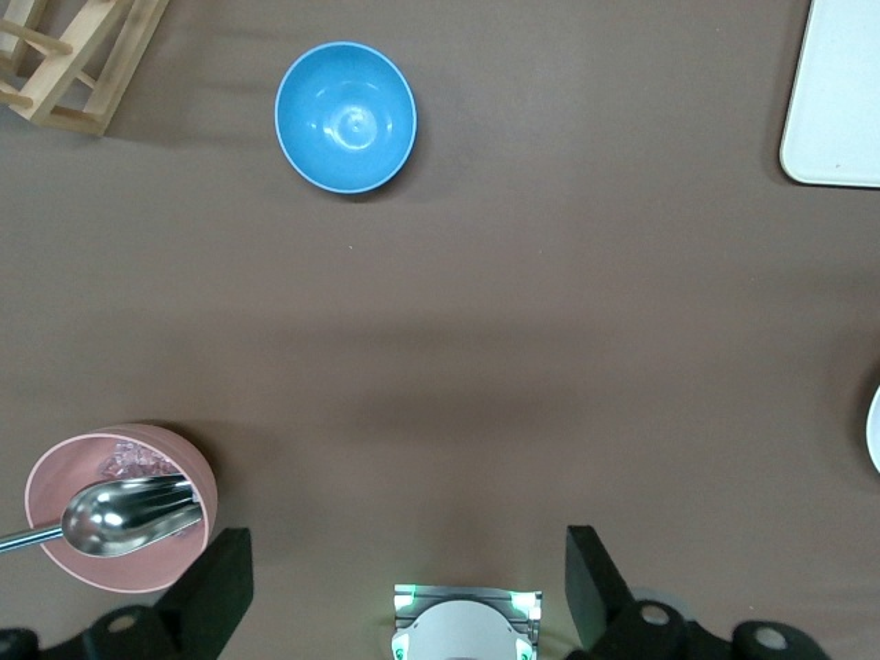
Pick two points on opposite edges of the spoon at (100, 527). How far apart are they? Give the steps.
Actual span: about 8.3 cm
Edges: (95, 484), (104, 555)
Span in the image = sqrt((104 - 95)^2 + (555 - 484)^2) = 72 px
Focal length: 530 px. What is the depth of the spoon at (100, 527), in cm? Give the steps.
Distance = focal length * actual span / span in the image = 530 * 8.3 / 72 = 61.1 cm
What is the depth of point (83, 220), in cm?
57.8
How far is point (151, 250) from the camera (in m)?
0.585
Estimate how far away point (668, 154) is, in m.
0.545
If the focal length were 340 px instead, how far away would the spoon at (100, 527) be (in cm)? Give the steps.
Distance = focal length * actual span / span in the image = 340 * 8.3 / 72 = 39.2 cm
